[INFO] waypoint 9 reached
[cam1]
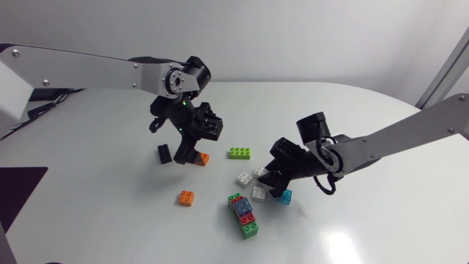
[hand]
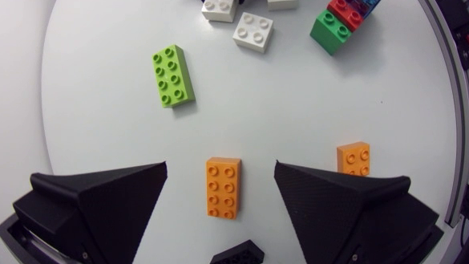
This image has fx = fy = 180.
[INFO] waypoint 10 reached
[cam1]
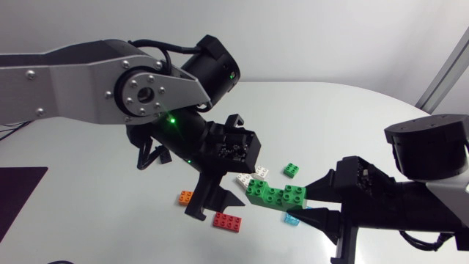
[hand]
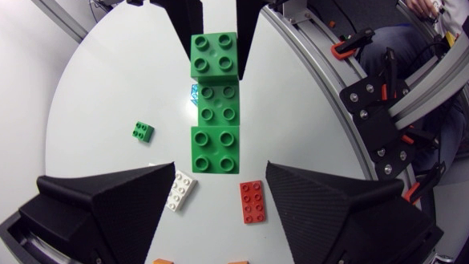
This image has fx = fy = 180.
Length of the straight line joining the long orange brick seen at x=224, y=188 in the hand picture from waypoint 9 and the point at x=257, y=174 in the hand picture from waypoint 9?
3.8 cm
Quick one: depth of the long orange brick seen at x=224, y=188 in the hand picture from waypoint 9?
17.0 cm
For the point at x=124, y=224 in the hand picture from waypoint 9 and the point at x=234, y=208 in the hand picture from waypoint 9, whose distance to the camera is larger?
the point at x=234, y=208 in the hand picture from waypoint 9
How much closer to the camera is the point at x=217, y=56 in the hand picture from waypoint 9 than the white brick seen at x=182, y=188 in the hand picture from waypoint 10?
8.1 cm
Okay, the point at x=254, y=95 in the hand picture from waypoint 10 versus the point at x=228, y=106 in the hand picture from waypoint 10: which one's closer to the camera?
the point at x=228, y=106 in the hand picture from waypoint 10
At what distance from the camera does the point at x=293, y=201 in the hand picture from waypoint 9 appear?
9.5 cm
